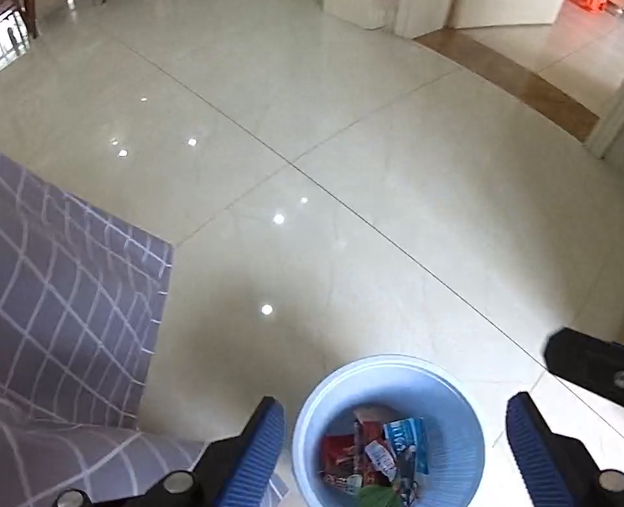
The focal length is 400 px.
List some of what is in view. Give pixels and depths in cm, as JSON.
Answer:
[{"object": "floor", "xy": [324, 125], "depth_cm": 108.5}]

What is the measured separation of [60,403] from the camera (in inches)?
9.47

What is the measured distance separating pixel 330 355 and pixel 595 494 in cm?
69.5

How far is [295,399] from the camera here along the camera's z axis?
69.8 cm

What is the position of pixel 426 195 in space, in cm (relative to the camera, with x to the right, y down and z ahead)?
(27.6, -14.4, 94.3)

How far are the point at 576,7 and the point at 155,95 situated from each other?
2680 mm

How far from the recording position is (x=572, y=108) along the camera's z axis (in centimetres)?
119.9

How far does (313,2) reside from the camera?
1603 mm

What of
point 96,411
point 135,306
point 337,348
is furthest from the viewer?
point 337,348

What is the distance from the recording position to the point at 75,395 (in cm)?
26.1

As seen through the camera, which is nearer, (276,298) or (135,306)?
(135,306)

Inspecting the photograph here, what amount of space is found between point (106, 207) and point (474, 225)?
37.14 inches

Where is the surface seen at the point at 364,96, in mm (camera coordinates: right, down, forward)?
(143, -488, 1164)

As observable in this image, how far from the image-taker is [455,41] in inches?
55.51

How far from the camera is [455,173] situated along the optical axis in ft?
3.234

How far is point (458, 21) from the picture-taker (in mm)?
1433

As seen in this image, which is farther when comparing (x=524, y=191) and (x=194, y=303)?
(x=524, y=191)

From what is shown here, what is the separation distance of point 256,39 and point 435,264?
1.144 metres
